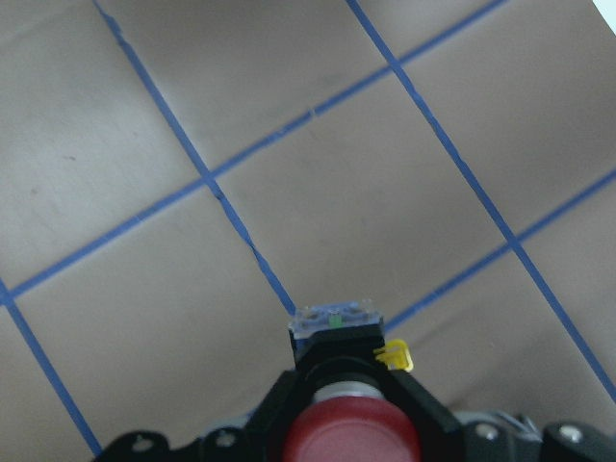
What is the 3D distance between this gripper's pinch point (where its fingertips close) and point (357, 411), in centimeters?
3.8

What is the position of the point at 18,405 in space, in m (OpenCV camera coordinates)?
(-0.294, 0.175, 0.448)

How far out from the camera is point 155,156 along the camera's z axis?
475mm

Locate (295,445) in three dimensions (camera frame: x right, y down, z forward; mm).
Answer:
(-4, 58, 121)

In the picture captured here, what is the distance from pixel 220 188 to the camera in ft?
1.556

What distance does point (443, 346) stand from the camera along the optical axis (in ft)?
1.540

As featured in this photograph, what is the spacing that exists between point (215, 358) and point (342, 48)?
360 millimetres

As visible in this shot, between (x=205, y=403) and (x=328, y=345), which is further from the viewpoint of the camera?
(x=205, y=403)

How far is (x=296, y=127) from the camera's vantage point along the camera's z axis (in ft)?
1.586

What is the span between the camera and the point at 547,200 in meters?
0.487

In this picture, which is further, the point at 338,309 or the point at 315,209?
the point at 315,209

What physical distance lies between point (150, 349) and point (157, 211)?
143 millimetres

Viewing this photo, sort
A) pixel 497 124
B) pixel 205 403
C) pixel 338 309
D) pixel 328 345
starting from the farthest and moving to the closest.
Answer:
pixel 497 124 > pixel 205 403 > pixel 338 309 > pixel 328 345

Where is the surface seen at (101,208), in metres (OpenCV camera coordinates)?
(-0.218, -0.025, 0.468)

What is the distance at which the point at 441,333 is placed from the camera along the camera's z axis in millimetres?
470

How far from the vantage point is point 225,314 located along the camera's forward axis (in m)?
0.463

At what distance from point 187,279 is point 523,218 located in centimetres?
36.5

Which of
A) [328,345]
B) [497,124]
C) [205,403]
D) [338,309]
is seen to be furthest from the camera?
[497,124]

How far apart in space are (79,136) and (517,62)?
1.598 feet

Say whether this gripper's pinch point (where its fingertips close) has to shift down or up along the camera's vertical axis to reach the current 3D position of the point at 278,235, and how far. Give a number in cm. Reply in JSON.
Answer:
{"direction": "up", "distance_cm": 5.4}

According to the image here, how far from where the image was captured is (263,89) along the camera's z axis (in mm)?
486

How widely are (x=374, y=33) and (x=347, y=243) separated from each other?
237mm

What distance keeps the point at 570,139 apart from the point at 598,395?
27.8 cm

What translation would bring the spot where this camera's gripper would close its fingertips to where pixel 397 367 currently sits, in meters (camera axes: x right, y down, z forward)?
(0.020, -0.008, 0.003)

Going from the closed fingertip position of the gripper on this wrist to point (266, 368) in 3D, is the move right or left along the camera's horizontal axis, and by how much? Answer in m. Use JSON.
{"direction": "left", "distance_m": 0.057}

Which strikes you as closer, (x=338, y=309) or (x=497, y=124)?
(x=338, y=309)

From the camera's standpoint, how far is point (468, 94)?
0.495m
